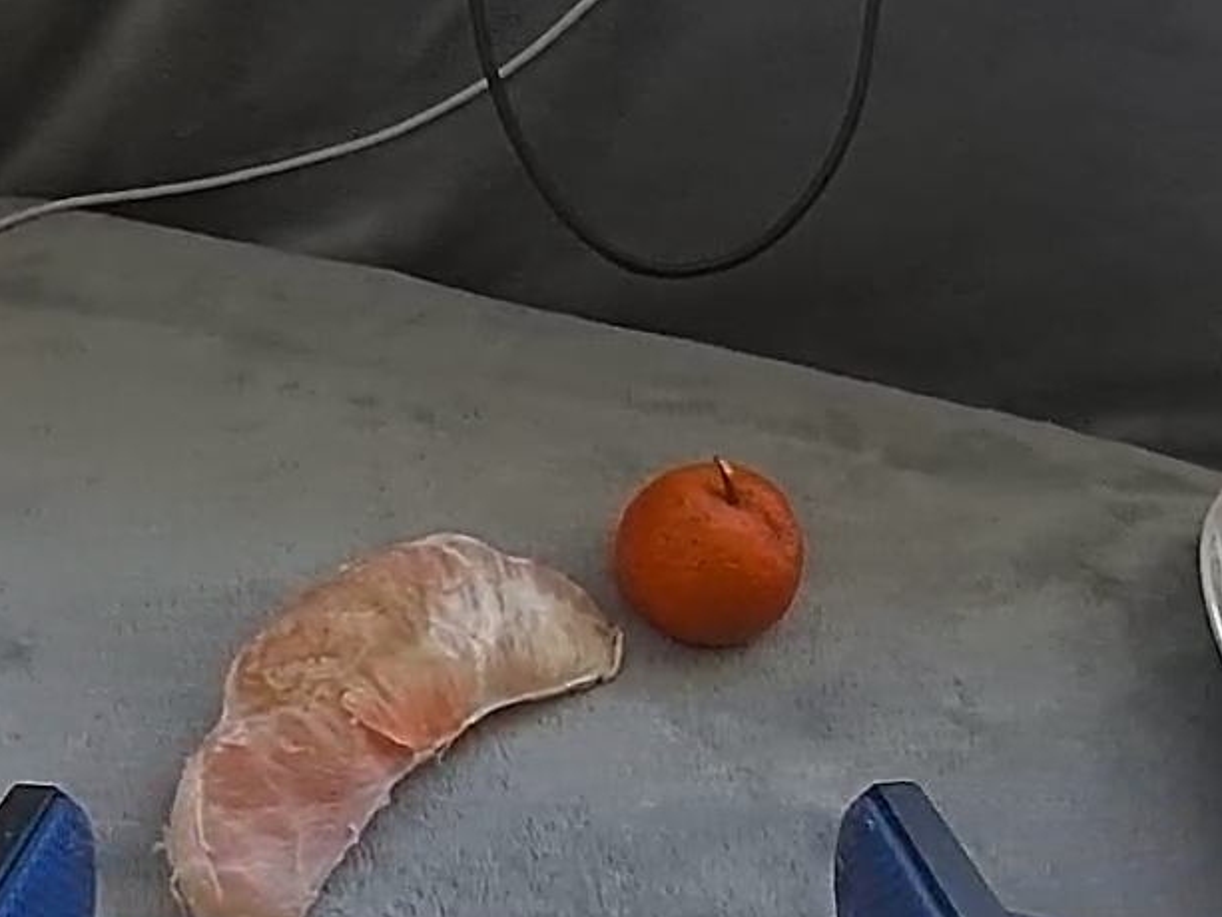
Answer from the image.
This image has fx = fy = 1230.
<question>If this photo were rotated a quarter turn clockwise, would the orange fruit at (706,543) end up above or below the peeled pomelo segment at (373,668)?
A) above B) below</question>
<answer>B)</answer>
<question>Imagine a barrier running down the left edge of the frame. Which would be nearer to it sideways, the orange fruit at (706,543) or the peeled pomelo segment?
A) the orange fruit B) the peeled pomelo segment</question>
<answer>B)</answer>
